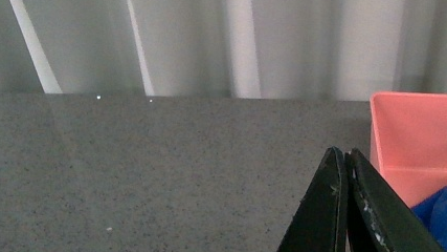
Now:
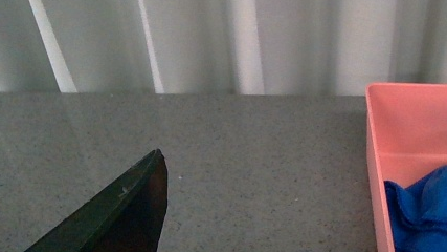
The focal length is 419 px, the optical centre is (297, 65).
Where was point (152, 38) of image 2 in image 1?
[140, 37]
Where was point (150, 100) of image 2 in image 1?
[139, 103]
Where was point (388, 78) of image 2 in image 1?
[393, 83]
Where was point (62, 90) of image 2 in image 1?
[46, 91]
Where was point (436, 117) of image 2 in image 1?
[445, 128]
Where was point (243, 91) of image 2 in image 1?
[238, 95]
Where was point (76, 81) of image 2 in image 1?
[61, 81]
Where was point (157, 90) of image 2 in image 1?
[147, 92]
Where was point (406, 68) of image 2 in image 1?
[412, 72]
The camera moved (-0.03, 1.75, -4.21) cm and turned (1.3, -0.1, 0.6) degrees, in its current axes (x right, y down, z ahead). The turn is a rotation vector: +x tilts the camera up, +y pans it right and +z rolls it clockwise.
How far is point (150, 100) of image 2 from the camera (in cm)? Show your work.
Same point in image 1: (139, 103)
Lens distortion: small
With the camera's turn undone = (139, 103) rotated by (-1.3, 0.1, -0.6) degrees = (140, 114)
Parallax in y = 114 - 100 = 14 px
Pixels from centre = 114 - 65 = 49 px
Depth = (focal length * move down - pixels from centre * move ahead) / parallax = (419 * 1.75 - 49 * (-4.21)) / 14 = (733.25 - (-206.29)) / 14 = 939.54 / 14 = 67.1 cm
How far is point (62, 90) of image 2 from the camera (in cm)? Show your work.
Same point in image 1: (46, 91)
Lens distortion: small
With the camera's turn undone = (46, 91) rotated by (-1.3, 0.1, -0.6) degrees = (47, 103)
Parallax in x = 47 - 62 = -15 px
Pixels from centre = 47 - 297 = -250 px
Depth = (focal length * move right - pixels from centre * move ahead) / parallax = (419 * (-0.03) - (-250) * (-4.21)) / (-15) = (-12.57 - 1052.5) / (-15) = -1065.07 / (-15) = 71.0 cm
